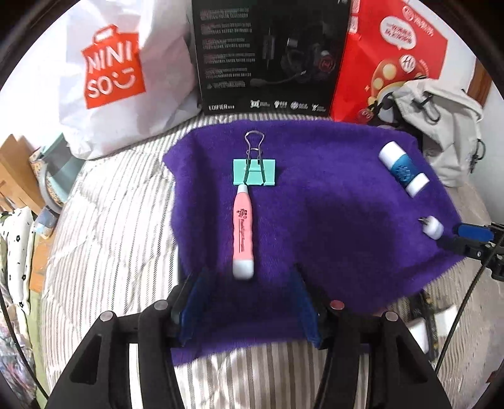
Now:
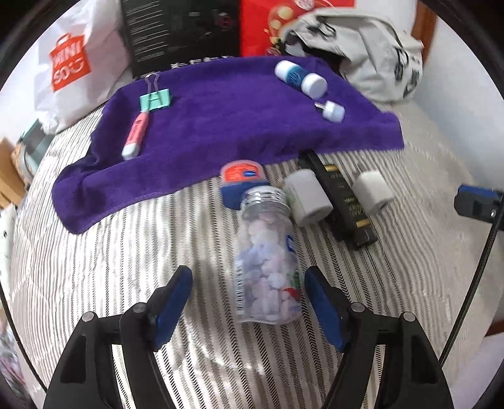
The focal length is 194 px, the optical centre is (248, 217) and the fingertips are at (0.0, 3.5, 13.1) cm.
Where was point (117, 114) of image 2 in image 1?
[198, 183]
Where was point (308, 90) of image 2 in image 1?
[414, 192]
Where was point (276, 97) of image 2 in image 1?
[388, 196]
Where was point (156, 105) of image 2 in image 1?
[256, 180]
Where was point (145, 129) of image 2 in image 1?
[251, 225]
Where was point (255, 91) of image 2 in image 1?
[366, 182]
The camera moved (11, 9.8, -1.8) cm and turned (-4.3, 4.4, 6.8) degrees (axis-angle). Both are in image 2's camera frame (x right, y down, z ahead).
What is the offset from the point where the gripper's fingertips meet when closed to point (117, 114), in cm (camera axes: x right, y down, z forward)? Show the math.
In image 1: (198, 183)
Lens distortion: too large to triangulate
Depth ≈ 18.6 cm
Right of the camera ≈ -17.5 cm
Down from the camera ≈ -13.9 cm
From the fingertips = (right, down, depth) − fingertips = (-17.5, -13.9, 18.6) − (0.0, 3.5, 13.1) = (-17.5, -17.4, 5.5) cm
Between the fingers? no
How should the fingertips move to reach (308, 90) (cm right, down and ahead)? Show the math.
In image 1: (414, 192)
Lens distortion: too large to triangulate
Depth ≈ 20.4 cm
Right of the camera ≈ 7.7 cm
Down from the camera ≈ -16.7 cm
From the fingertips = (right, down, depth) − fingertips = (7.7, -16.7, 20.4) − (0.0, 3.5, 13.1) = (7.7, -20.2, 7.3) cm
Between the fingers? no
